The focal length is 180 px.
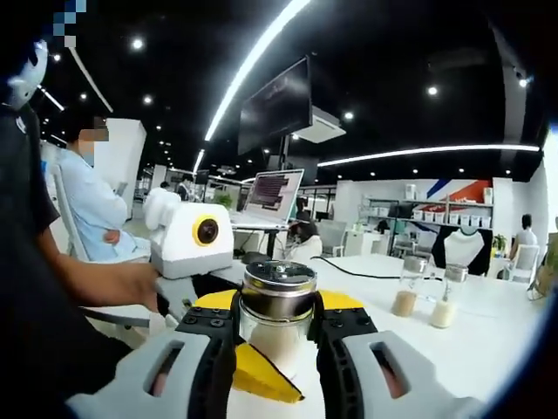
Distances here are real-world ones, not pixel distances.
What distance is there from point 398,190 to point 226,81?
5.255m

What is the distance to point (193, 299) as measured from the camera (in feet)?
0.375

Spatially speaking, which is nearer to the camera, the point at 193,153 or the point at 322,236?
the point at 322,236

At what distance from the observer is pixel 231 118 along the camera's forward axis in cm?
384.2

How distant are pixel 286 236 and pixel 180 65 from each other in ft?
10.473

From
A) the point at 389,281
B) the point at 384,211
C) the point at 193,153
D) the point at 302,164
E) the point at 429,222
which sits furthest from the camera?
the point at 193,153

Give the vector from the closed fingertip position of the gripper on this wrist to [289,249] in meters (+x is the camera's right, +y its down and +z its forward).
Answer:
(0.139, 0.439, 2.098)

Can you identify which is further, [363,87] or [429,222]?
[429,222]

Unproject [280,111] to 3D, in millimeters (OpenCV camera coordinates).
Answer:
(15, -425, 723)

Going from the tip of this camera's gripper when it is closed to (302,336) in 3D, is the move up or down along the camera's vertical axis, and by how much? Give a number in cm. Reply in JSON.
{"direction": "down", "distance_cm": 2.6}

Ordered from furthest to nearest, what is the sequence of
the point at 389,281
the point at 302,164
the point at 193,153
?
1. the point at 193,153
2. the point at 302,164
3. the point at 389,281

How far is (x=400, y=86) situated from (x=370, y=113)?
3.133ft

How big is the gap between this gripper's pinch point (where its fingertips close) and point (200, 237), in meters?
0.080

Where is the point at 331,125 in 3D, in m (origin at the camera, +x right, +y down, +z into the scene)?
(0.948, -1.444, 2.846)

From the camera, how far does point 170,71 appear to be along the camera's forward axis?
2.097m

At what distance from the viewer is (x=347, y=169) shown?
5.447 m

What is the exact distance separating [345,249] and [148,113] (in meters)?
5.685

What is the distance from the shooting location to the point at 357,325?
66 millimetres

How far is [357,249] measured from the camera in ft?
10.521

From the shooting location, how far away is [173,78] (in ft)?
7.634

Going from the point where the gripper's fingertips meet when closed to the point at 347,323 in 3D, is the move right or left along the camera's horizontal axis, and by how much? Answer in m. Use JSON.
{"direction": "right", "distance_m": 0.021}

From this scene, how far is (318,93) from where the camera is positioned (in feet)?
8.587

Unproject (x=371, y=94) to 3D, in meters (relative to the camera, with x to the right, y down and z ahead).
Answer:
(1.541, -1.852, 2.268)

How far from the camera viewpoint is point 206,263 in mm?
148

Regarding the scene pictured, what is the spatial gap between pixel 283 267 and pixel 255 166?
574.8cm

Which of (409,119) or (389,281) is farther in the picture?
(409,119)

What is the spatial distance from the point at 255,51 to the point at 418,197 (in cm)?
523.1
